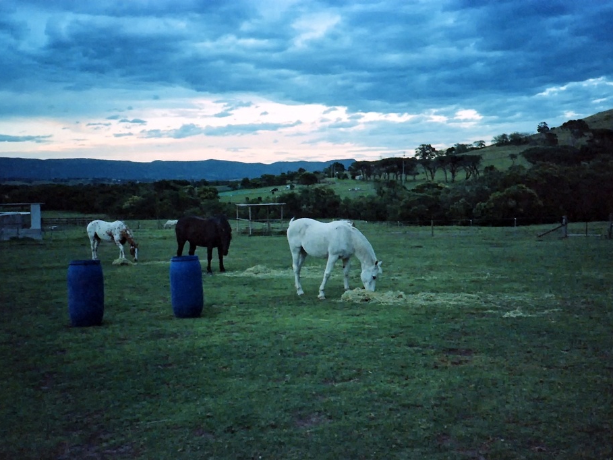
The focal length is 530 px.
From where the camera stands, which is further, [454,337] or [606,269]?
[606,269]

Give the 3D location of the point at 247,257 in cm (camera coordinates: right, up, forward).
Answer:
(-250, -115, 2224)

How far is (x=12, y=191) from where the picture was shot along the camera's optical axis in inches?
1891

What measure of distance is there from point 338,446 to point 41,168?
192ft

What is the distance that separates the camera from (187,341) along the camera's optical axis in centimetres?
794

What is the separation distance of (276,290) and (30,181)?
1864 inches

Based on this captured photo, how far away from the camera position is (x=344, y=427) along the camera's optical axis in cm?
472

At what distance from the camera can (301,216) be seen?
54.6 meters

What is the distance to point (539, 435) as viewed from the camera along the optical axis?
14.7ft

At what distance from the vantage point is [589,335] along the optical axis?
7974mm

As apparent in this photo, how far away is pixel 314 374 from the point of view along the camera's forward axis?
623 centimetres

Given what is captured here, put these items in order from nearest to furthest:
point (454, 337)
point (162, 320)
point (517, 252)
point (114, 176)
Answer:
1. point (454, 337)
2. point (162, 320)
3. point (517, 252)
4. point (114, 176)

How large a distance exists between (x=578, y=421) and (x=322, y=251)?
7633mm

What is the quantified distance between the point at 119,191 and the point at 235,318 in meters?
51.0

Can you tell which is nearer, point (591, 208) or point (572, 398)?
point (572, 398)

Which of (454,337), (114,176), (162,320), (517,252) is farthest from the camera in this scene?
(114,176)

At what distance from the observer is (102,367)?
672cm

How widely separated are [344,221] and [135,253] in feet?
37.4

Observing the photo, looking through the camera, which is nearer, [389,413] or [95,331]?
[389,413]

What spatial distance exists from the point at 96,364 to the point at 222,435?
117 inches

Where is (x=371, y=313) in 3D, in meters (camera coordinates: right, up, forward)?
(1.21, -1.56, 9.82)

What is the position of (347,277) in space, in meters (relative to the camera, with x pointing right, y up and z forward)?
(0.95, -1.10, 12.16)

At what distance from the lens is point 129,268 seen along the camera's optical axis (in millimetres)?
18780
